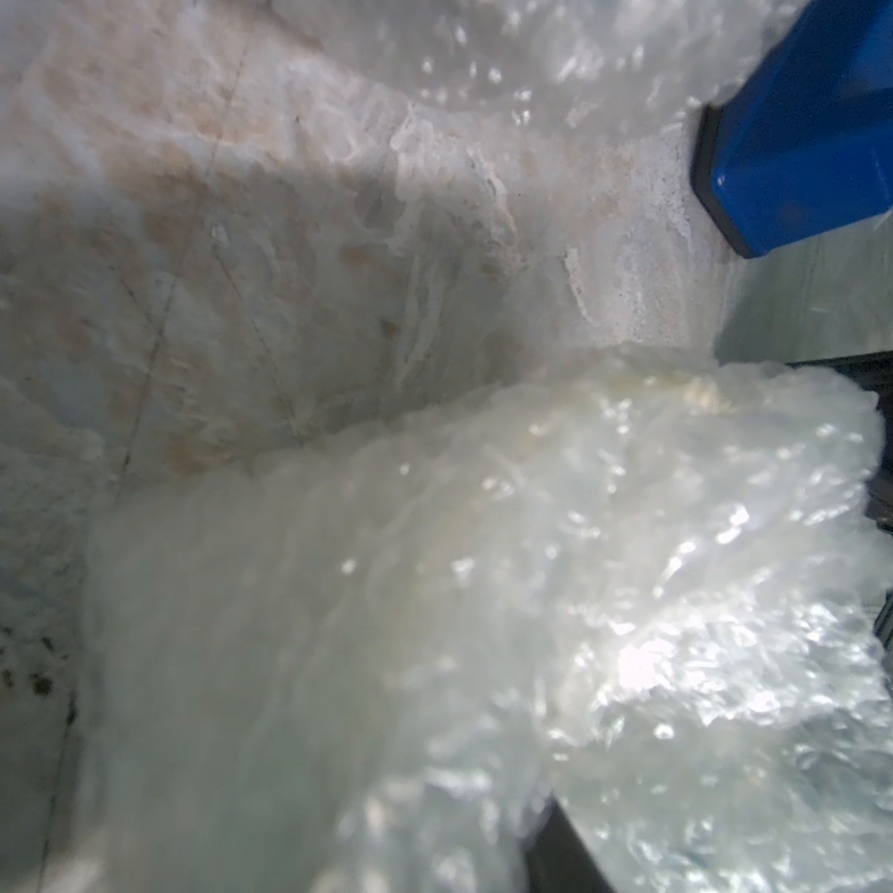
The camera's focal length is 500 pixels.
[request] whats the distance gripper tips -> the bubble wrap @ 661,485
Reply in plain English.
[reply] 6.5 centimeters in a straight line.
